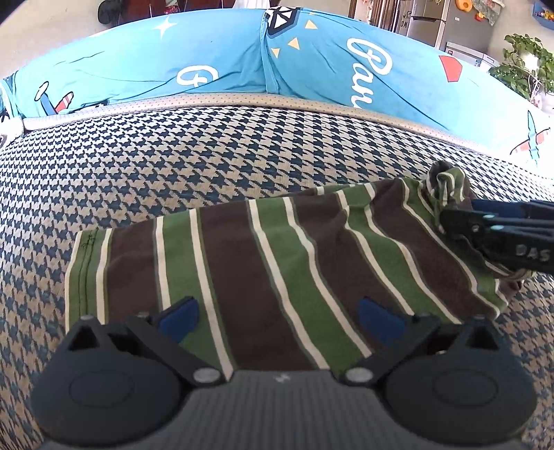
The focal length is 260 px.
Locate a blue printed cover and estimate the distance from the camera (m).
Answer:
[312, 62], 0.347 m

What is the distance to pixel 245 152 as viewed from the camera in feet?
0.897

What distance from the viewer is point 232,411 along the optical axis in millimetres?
47

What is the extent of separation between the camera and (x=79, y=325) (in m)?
0.068

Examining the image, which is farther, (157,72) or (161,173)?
(157,72)

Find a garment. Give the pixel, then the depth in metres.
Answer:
[277, 263], 0.177 metres

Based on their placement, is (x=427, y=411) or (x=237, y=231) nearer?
(x=427, y=411)

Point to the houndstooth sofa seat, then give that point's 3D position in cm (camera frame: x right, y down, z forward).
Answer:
[207,155], at (-8.2, -9.2, 26.7)

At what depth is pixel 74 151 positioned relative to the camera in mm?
272

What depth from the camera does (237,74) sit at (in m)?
0.359

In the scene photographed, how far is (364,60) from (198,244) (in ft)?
1.291

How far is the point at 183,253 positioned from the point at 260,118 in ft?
0.784

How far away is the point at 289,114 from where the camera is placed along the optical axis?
35.1 centimetres

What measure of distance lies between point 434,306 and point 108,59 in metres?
0.617

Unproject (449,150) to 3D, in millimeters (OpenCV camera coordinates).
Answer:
(286, -151, 354)

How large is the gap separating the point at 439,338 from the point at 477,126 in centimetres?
53.1

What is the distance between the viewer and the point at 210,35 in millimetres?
319

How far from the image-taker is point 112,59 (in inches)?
12.57

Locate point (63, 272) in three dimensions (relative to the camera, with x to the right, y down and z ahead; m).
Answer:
(-0.186, 0.029, 0.158)

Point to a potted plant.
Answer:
(526, 62)

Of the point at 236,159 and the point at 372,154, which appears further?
the point at 372,154
